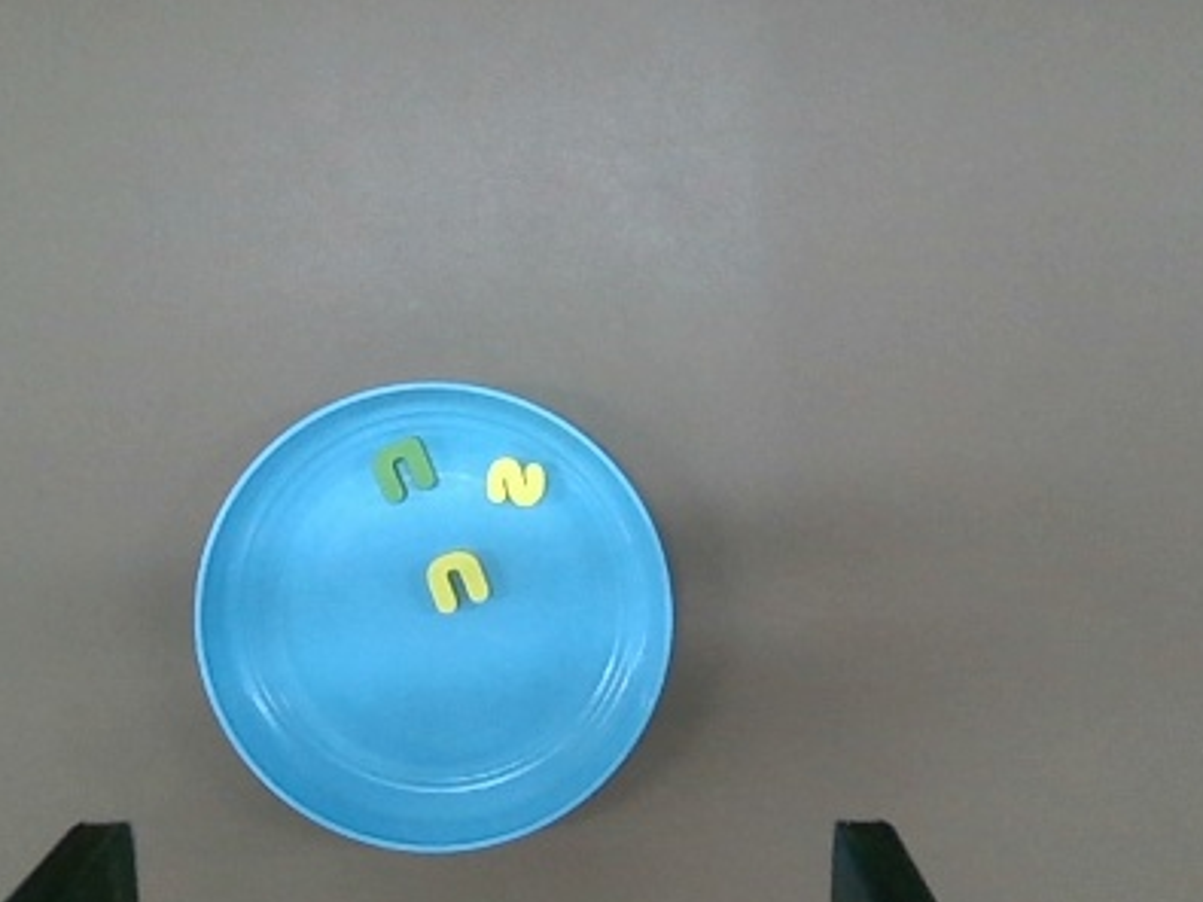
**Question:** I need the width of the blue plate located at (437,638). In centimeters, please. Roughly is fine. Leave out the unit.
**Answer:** 20

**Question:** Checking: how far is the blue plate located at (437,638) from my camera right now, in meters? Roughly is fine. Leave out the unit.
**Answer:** 0.51

